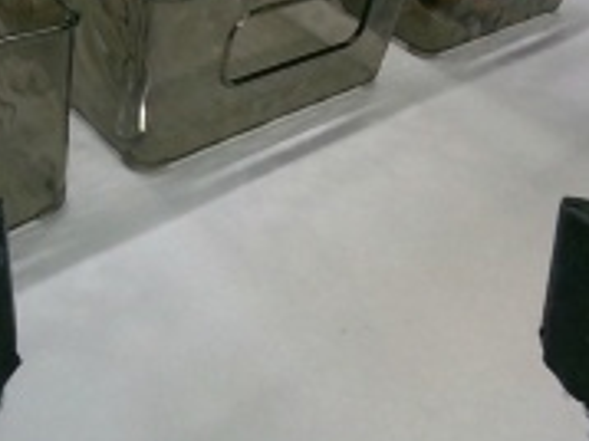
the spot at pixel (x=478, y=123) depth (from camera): 35.7 cm
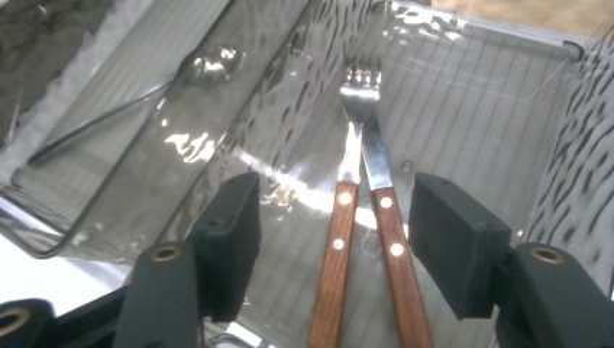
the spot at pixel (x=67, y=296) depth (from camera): 20.4 cm
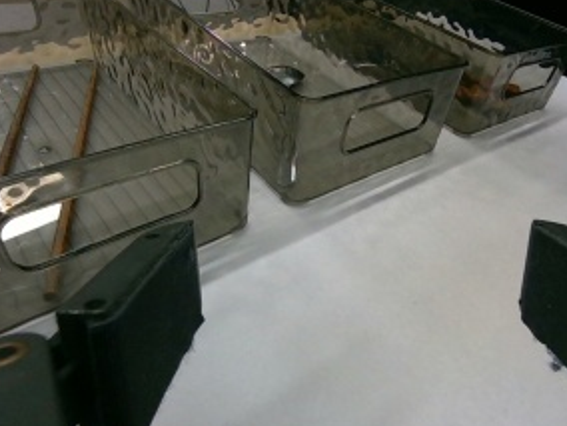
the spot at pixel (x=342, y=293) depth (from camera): 22.9 cm
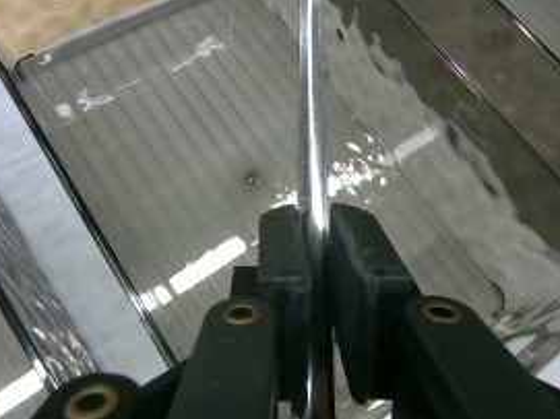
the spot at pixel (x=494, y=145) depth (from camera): 18.5 cm
